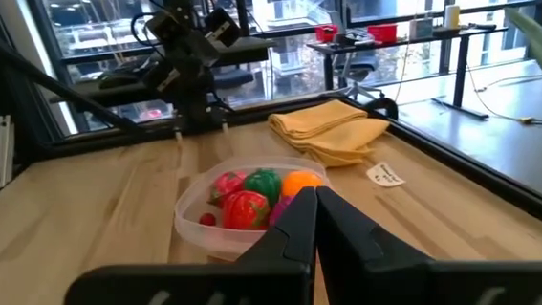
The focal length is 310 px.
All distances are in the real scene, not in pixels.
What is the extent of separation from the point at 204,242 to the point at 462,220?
293mm

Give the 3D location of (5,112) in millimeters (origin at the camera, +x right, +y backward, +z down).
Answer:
(-554, -674, -84)

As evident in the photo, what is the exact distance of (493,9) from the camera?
3785 millimetres

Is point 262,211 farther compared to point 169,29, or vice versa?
point 169,29

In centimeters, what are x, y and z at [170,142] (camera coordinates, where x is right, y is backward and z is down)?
(-22.9, -72.5, -2.2)

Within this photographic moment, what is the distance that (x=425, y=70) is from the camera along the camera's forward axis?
4.125 m

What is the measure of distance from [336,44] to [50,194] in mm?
2560

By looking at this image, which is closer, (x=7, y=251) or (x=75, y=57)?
(x=7, y=251)

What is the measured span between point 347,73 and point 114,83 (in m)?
2.748

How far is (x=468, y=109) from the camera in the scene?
11.491ft

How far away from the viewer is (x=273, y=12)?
3.504m

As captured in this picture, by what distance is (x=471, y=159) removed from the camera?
1.443ft

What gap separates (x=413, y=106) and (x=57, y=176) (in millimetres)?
4086

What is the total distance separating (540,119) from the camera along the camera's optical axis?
3035mm

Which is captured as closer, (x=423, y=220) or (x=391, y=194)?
(x=423, y=220)

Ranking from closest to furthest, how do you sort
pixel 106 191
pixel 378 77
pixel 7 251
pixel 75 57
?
pixel 7 251, pixel 106 191, pixel 75 57, pixel 378 77

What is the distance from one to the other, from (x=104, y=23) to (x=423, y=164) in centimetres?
370.1

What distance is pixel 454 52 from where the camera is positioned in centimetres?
408.7

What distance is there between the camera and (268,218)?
0.357m

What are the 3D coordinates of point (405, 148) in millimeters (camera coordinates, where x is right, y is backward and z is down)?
(243, -543, -7)

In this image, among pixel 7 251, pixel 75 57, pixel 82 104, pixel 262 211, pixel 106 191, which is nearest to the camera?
pixel 262 211

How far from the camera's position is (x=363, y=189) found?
0.440 m

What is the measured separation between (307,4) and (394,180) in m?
3.538
